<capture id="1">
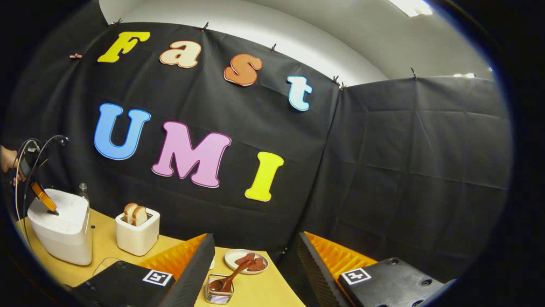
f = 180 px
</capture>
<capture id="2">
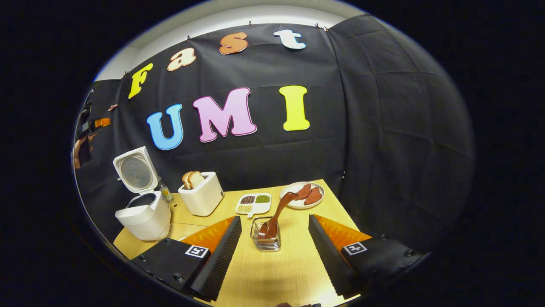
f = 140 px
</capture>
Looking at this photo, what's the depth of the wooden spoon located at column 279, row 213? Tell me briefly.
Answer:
349 millimeters or so.
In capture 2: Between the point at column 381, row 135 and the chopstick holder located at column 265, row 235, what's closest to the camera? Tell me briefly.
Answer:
Going with the chopstick holder located at column 265, row 235.
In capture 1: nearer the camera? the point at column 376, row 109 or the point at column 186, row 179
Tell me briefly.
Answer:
That would be the point at column 186, row 179.
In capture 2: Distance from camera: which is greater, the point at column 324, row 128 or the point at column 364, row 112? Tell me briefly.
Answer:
The point at column 324, row 128.
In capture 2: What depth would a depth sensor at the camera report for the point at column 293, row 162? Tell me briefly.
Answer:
The depth is 822 millimeters.
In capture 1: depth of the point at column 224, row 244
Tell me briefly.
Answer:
Maybe 833 millimeters.
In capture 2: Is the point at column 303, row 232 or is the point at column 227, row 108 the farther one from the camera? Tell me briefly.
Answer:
It's the point at column 227, row 108.
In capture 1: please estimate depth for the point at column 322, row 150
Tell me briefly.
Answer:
1128 millimeters from the camera.
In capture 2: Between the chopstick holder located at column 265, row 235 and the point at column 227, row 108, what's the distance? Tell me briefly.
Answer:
Best guess: 716 millimeters.
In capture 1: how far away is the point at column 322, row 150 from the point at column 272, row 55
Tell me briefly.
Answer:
They're about 829 millimeters apart.
